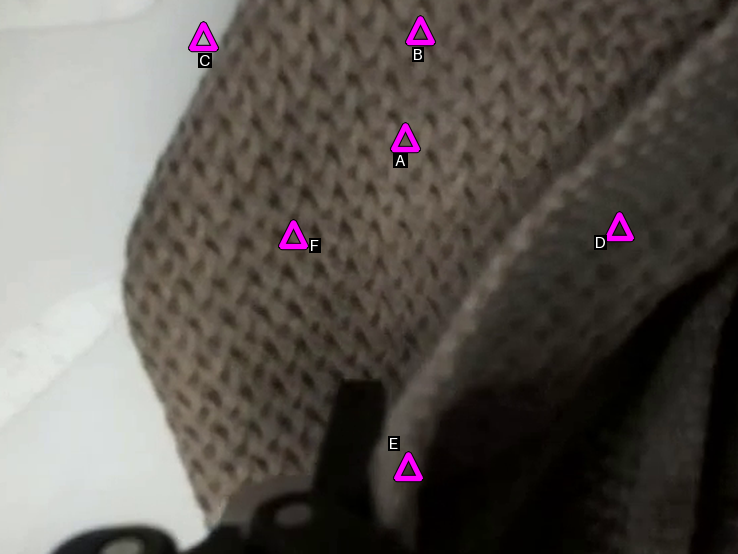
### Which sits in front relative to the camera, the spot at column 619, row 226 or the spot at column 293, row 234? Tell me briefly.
The spot at column 619, row 226 is nearer the lens.

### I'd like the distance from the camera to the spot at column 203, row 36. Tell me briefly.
Somewhere near 15.8 centimetres.

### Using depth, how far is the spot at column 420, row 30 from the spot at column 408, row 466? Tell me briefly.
My estimate is 6.4 centimetres.

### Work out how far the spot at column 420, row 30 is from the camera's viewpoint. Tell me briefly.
Its depth is about 14.7 centimetres.

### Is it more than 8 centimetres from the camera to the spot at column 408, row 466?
yes

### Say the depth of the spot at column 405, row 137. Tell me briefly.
About 14.8 centimetres from the camera.

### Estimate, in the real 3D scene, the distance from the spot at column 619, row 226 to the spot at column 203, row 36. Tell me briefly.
It's about 7.3 centimetres.

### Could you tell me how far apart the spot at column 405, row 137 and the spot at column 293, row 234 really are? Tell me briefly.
Best guess: 2.3 centimetres.

